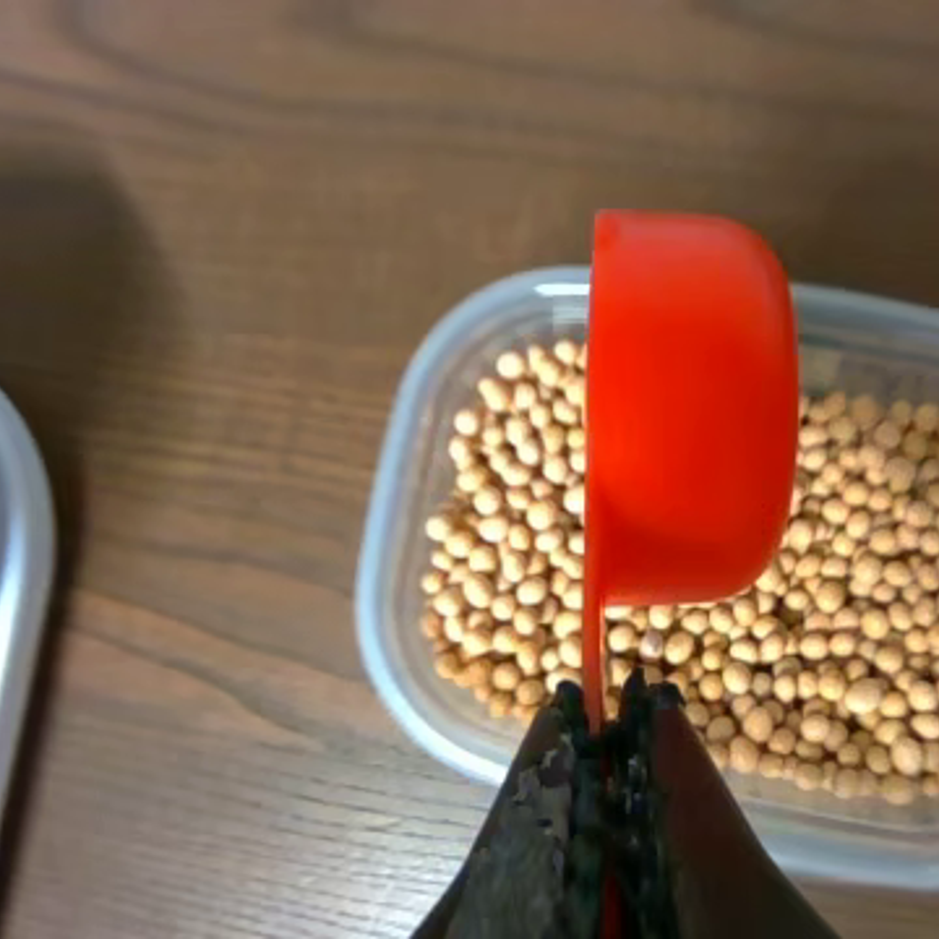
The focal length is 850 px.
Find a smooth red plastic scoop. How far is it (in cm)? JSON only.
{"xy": [689, 418], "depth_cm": 10.3}
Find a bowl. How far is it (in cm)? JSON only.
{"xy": [893, 350], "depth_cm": 18.4}
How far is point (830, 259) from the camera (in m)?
0.253
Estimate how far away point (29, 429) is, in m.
0.292
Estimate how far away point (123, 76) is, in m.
0.305
